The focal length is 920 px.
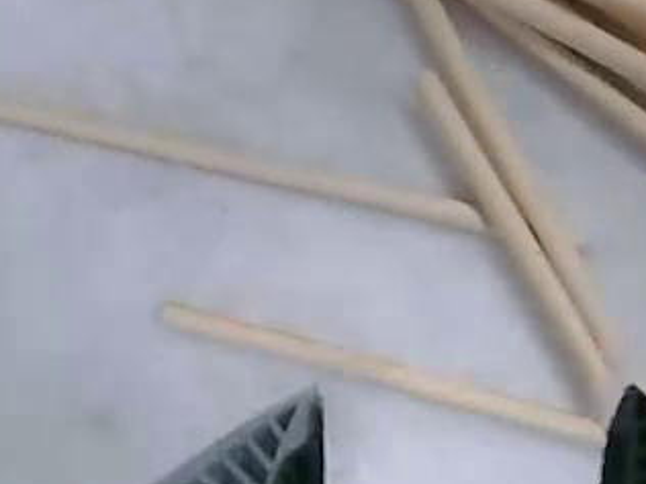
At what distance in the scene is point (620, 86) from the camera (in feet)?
0.629

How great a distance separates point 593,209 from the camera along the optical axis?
0.193 m

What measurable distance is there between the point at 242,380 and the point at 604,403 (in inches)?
3.15

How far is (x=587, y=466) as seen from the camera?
196 mm

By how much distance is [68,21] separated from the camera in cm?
21.2

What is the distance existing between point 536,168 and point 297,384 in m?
0.071

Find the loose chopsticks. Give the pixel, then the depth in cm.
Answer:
(595,37), 18.7 cm

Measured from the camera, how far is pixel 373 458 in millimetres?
205

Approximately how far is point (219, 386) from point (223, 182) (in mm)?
46

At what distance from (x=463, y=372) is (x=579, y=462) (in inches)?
1.24

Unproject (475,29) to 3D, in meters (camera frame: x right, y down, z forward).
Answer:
(0.032, -0.045, 0.194)

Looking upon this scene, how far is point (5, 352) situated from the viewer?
0.221 meters

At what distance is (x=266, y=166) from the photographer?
0.204 meters

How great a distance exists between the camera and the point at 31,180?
217 millimetres

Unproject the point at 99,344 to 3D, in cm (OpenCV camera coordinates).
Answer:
(-5.1, 2.4, 21.6)
